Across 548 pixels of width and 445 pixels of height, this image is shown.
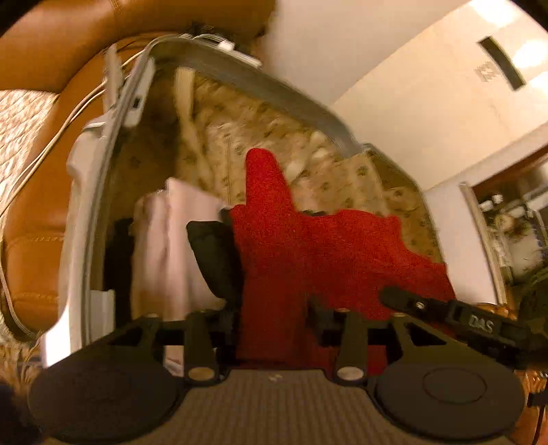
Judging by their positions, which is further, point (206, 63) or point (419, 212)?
point (419, 212)

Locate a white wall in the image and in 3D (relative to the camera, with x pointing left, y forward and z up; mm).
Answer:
(394, 86), at (-439, 757, 591)

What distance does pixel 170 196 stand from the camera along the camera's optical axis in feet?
0.587

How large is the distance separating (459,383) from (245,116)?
0.361 meters

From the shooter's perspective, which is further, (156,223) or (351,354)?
(156,223)

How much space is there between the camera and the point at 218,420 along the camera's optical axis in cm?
4.4

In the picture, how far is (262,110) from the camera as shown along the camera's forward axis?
1.049 feet

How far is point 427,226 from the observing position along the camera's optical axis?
1.881 feet

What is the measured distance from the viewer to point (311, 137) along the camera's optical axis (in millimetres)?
372

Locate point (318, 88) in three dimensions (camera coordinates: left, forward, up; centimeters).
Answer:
(-19.5, 106.9, 75.0)

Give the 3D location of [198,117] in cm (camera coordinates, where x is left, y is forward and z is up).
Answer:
(10.6, 29.8, 16.5)

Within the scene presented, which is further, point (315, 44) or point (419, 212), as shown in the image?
point (315, 44)

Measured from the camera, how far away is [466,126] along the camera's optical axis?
672 mm

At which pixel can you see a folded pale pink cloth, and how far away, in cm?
(171, 240), 16.6 cm

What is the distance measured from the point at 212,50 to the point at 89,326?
289mm

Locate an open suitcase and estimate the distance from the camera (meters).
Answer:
(247,77), 0.270 meters

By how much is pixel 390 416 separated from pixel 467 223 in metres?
1.098

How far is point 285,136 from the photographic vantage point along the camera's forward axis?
371 millimetres

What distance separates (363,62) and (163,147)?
1062mm

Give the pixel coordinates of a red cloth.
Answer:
(308, 246)

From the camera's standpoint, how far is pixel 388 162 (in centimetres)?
47.7
